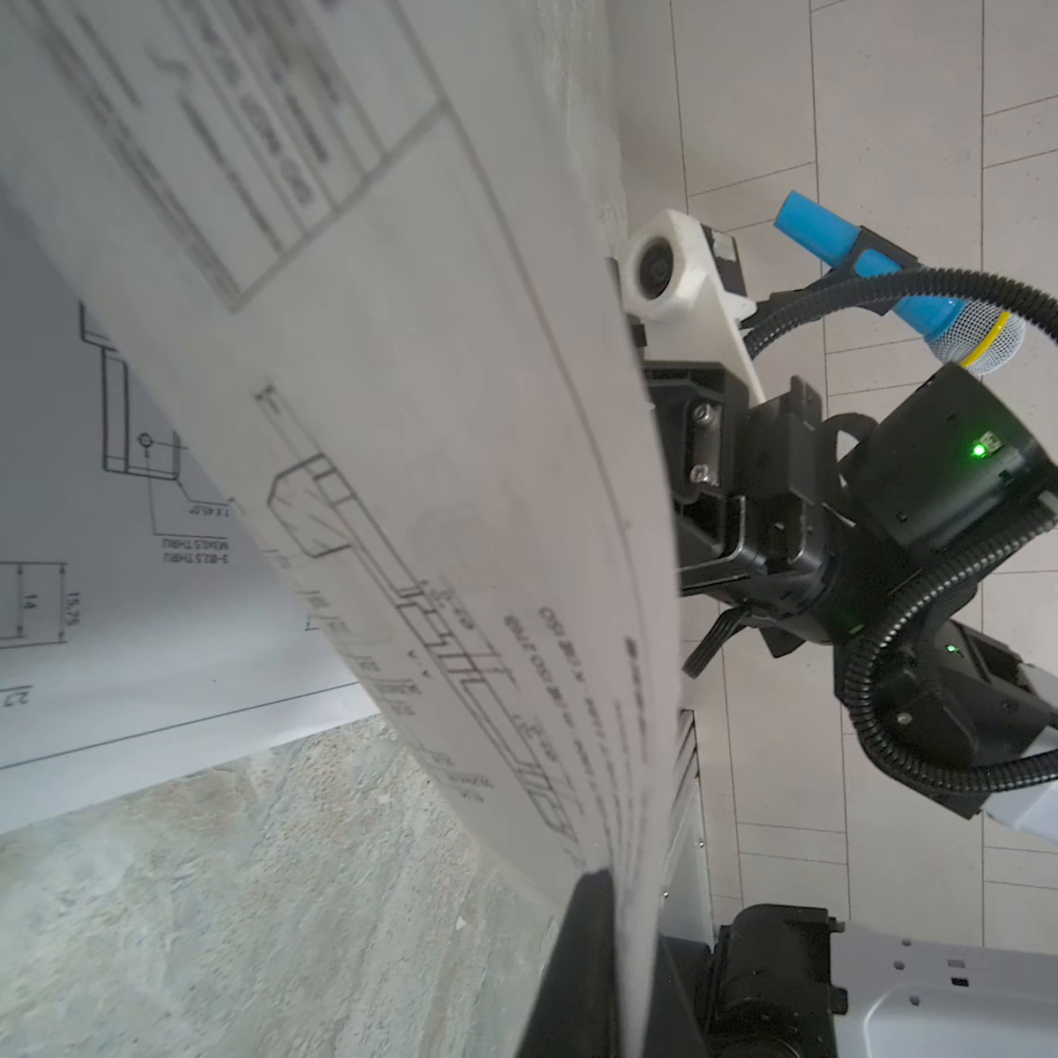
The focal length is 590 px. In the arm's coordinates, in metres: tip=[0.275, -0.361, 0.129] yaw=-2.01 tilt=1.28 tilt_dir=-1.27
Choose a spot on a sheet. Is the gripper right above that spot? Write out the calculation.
Sheet: pixel (286, 178)
Where the gripper would land: (117, 848)
Error right in the image ≈ -0.059 m, after correcting for the viewing angle (in raw pixels, the point is right of the landing spot)
Error up in the image ≈ 0.079 m
Image right, in the arm's axes = (cos(yaw), sin(yaw)) = (cos(-2.01), sin(-2.01)) = (-0.425, -0.905)
Image up, in the arm's axes = (-sin(yaw), cos(yaw)) = (0.905, -0.425)
Move = error right · image right + error up · image up = -0.059 · (-0.425, -0.905) + 0.079 · (0.905, -0.425) = (0.097, 0.020) m
Goal = tip + move = (0.275, -0.361) + (0.097, 0.020) = (0.372, -0.341) m
Length of the move = √(0.097² + 0.020²) = 0.099 m
Lined up (within 0.02 m)? 0.099 ≥ 0.02, so no
